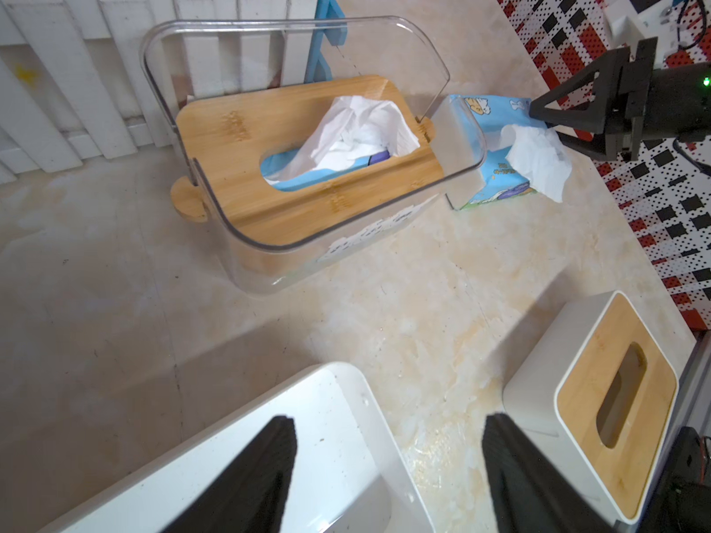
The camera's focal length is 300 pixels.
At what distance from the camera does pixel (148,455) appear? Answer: 188 millimeters
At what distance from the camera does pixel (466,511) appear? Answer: 233 millimeters
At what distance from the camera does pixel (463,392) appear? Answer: 261 millimeters
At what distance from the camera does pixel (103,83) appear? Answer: 180 millimeters
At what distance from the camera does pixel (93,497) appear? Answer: 177 millimeters
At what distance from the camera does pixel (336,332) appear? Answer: 242 millimeters
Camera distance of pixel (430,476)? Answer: 232 millimeters
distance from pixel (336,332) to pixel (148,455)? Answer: 129 millimeters
